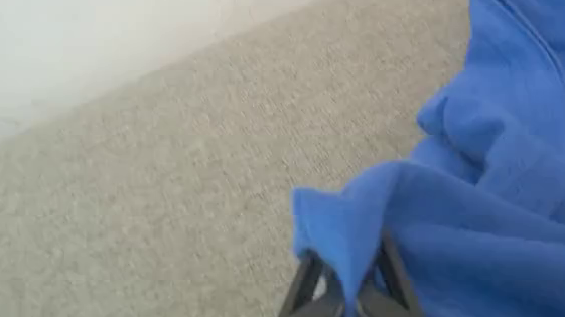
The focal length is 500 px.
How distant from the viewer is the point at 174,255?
0.20 meters

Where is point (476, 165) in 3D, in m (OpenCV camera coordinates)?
(0.065, 0.002, 0.161)

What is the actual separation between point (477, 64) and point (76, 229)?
176mm

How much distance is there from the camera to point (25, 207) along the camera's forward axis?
23.7cm

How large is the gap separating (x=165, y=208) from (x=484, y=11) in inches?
6.19

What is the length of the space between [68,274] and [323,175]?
103 mm

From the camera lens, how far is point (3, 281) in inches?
8.37

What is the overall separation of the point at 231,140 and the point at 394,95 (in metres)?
0.07

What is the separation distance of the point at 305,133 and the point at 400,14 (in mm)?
89

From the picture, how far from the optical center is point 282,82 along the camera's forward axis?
0.795 ft

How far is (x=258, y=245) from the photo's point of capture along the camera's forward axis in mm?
186

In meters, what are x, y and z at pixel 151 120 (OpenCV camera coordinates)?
(-0.060, -0.018, 0.250)

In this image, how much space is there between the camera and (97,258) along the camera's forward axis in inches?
8.09

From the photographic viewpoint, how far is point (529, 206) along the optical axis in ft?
0.46

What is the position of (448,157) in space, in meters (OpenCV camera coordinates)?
(0.058, 0.000, 0.168)

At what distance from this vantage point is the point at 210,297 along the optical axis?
17.9cm

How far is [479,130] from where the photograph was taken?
0.16 m

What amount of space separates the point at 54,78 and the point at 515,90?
27.5 cm
